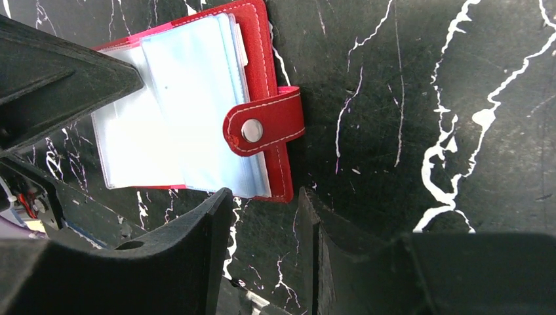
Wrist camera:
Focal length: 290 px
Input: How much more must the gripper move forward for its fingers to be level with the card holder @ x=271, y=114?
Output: 0.9 centimetres
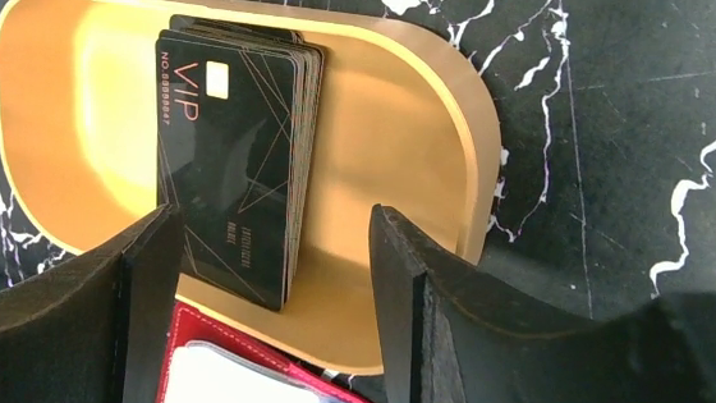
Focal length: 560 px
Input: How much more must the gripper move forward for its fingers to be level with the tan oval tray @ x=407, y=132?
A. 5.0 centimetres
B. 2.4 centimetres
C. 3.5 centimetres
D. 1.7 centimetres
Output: C.
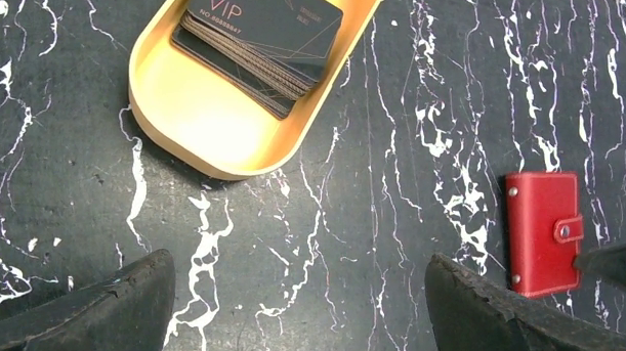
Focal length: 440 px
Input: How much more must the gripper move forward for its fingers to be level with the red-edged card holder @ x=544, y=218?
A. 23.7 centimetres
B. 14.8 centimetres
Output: B.
